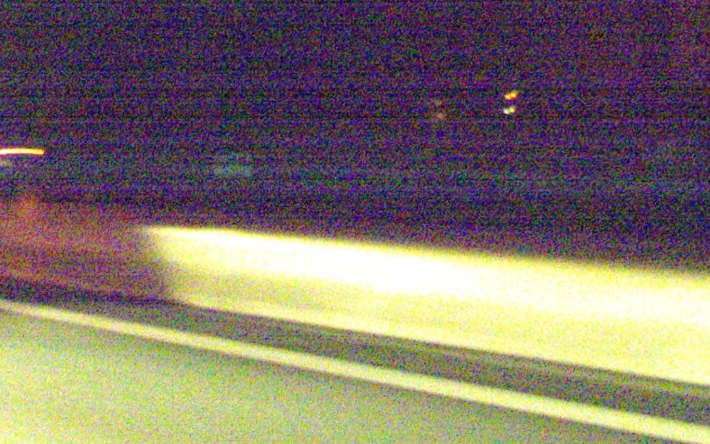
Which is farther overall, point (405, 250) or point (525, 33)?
point (525, 33)

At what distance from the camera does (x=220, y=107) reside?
39.2 m

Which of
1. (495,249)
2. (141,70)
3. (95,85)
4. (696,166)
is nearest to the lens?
(495,249)

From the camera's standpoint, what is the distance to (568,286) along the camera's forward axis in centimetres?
659

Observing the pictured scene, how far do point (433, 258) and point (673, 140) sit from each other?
2297 cm

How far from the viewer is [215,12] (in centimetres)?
3967

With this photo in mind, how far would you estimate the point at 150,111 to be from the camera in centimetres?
4069

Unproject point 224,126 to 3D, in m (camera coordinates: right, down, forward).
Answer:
(-5.63, -3.98, 38.44)

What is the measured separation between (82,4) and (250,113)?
33.1 ft

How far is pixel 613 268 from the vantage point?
254 inches

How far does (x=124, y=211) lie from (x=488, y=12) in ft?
84.2

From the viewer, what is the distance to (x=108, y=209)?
29.6 feet

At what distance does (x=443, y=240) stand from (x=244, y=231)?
1.90m

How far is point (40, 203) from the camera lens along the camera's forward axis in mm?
9610

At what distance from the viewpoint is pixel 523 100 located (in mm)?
31338

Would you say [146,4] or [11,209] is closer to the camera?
[11,209]

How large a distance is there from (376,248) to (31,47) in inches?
1712

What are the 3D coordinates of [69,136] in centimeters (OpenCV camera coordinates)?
(-759, -218, 2312)

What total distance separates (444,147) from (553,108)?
12.1 ft

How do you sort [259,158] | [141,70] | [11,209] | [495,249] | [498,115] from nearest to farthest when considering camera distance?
[495,249] < [11,209] < [498,115] < [259,158] < [141,70]

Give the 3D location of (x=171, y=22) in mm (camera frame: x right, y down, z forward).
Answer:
(-8656, -9132, 41375)

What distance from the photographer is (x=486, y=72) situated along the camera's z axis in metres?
31.7

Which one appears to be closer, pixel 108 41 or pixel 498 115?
pixel 498 115
